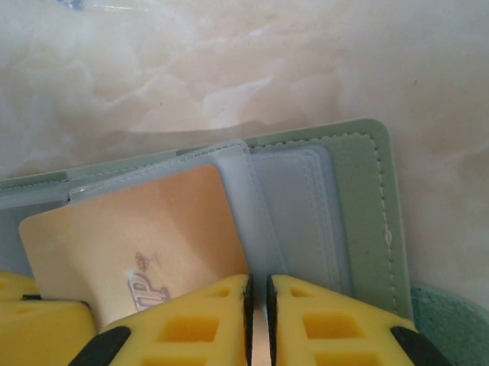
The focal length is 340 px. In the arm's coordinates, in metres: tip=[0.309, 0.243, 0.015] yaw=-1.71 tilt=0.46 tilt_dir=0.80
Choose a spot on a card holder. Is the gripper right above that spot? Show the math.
Card holder: pixel (363, 202)
Where the gripper would land: (267, 283)
Error right in the image ~ 0.026 m
Error up in the image ~ 0.027 m
Image right, in the arm's axes = (cos(yaw), sin(yaw)) = (cos(-1.71), sin(-1.71)) = (-0.139, -0.990)
Image up, in the arm's axes = (-sin(yaw), cos(yaw)) = (0.990, -0.139)
Move = error right * image right + error up * image up = 0.026 * (-0.139, -0.990) + 0.027 * (0.990, -0.139) = (0.023, -0.029) m
Target = tip + move = (0.309, 0.243) + (0.023, -0.029) = (0.332, 0.214) m
Distance to move = sqrt(0.023**2 + (-0.029)**2) = 0.037 m
Lined up (within 0.02 m)? 0.037 >= 0.02, so no
